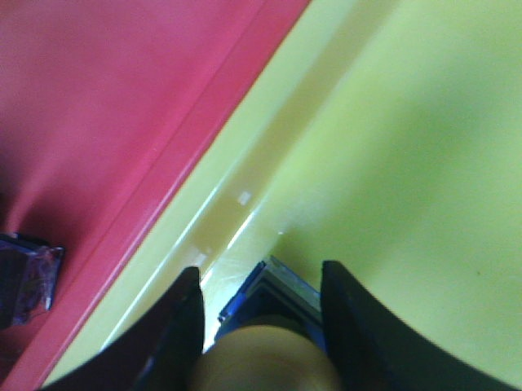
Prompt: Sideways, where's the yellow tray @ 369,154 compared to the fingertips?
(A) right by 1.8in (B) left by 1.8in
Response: A

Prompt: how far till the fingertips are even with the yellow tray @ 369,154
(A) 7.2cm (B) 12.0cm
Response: A

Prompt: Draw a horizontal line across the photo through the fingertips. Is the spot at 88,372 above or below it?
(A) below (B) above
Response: A

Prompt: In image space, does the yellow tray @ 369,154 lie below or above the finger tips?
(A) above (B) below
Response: A

